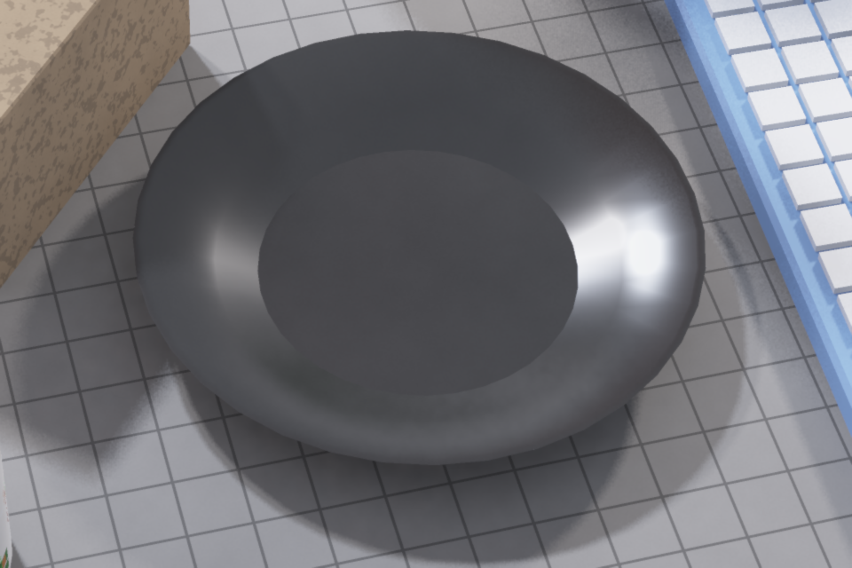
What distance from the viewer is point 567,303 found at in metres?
0.989

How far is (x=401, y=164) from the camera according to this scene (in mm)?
1026

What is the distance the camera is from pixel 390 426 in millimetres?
942

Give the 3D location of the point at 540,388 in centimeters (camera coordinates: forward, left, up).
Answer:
(95.8, -3.7, -3.4)

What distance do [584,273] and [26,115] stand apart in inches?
7.69

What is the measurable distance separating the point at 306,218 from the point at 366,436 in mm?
106

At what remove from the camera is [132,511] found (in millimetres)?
932

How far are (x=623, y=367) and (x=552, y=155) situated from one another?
0.102 m

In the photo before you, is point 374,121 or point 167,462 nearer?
point 167,462

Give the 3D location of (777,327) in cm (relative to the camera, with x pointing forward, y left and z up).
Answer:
(99.1, -11.9, -1.5)

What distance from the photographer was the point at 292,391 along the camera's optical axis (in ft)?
3.116

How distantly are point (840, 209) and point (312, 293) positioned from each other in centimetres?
18.3

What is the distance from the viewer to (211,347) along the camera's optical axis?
955mm

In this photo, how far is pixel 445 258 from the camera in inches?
39.35

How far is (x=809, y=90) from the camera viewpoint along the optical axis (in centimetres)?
103.9

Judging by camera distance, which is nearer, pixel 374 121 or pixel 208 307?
pixel 208 307

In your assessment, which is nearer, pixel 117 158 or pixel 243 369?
pixel 243 369

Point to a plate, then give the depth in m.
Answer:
[419, 248], 1.002 m
